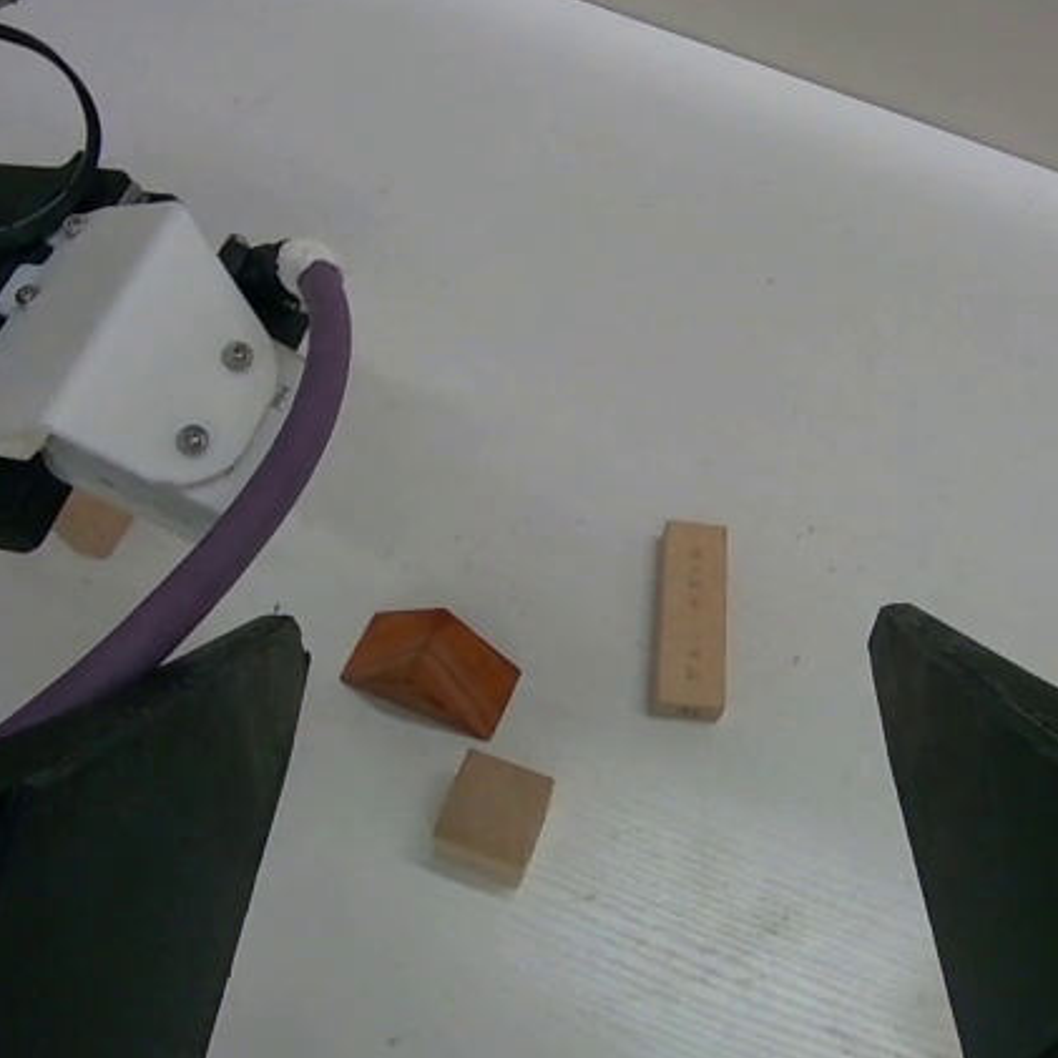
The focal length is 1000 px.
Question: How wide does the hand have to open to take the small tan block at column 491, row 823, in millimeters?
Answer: About 31mm, judging by the image.

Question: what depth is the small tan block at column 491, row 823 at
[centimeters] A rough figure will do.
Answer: It's about 31cm away.

